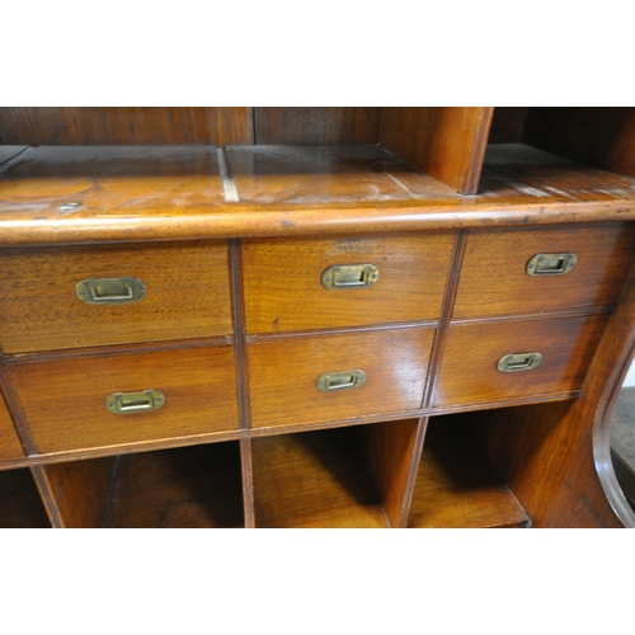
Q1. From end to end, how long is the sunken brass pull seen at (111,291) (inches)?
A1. 3.3

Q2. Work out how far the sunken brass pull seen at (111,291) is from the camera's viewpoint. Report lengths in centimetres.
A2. 77.9

